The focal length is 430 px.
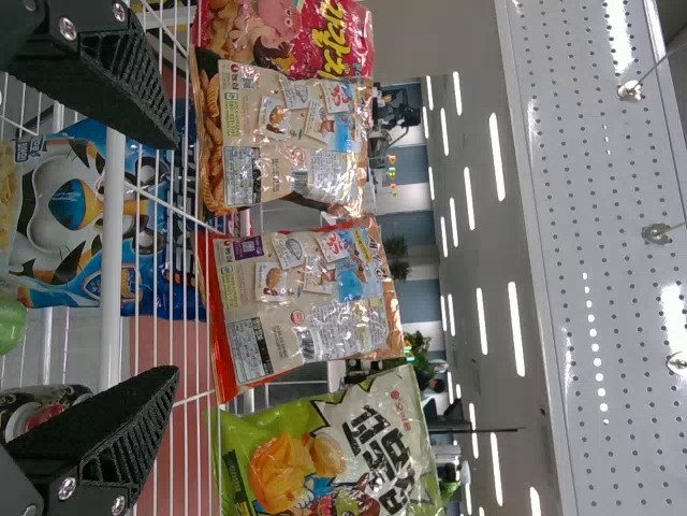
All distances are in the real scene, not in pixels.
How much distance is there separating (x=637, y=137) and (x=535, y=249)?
0.19 m

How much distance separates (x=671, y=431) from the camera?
17.70 inches

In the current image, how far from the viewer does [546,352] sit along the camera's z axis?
0.48 m

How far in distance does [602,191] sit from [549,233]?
0.08 m

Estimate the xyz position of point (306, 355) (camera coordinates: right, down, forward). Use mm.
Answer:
(-42, 100, 425)

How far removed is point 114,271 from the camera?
0.915ft

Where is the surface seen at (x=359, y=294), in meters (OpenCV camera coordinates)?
(0.012, 0.042, 0.464)

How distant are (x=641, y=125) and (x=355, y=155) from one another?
1.142 ft

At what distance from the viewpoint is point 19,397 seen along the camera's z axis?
1.353 ft

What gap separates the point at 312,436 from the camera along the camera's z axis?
44.6cm

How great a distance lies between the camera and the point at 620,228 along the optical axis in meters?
0.49

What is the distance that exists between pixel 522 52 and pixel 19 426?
2.262 feet

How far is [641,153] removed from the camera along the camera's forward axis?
0.50m

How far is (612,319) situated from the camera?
1.555 feet

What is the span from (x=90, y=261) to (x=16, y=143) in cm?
16.4

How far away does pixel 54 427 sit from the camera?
10.0 centimetres

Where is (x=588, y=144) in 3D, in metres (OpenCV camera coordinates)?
(0.292, -0.135, 0.509)

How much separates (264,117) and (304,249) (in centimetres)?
14.0
